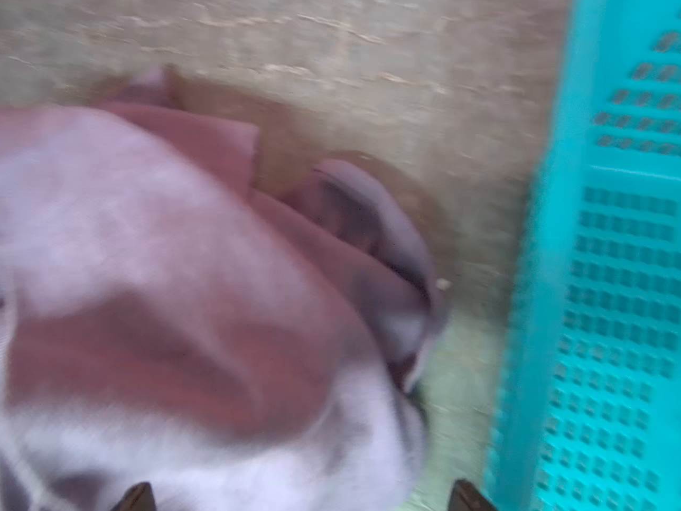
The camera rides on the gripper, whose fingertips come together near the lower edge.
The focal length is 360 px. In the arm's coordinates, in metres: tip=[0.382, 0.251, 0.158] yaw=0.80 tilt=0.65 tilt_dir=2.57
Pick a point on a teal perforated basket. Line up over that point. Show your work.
Teal perforated basket: at (648, 460)
Going straight down, the gripper lands at: (329, 429)
Offset right in the image ≈ 0.182 m
Offset up in the image ≈ -0.011 m
Image right, in the arm's axes = (cos(yaw), sin(yaw)) = (cos(0.80), sin(0.80)) = (0.697, 0.717)
Image up, in the arm's axes = (-sin(yaw), cos(yaw)) = (-0.717, 0.697)
Move = offset right × image right + offset up × image up = 0.182 × (0.697, 0.717) + (-0.011) × (-0.717, 0.697) = (0.135, 0.123) m
New position = tip + move = (0.382, 0.251) + (0.135, 0.123) = (0.517, 0.374) m
Length of the move = √(0.135² + 0.123²) = 0.183 m
Lined up already (within 0.02 m)? 0.183 ≥ 0.02, so no
